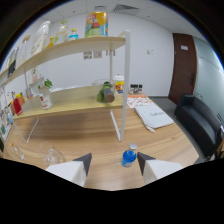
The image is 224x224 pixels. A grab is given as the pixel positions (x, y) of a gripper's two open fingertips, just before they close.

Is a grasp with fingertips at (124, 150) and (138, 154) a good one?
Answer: Yes

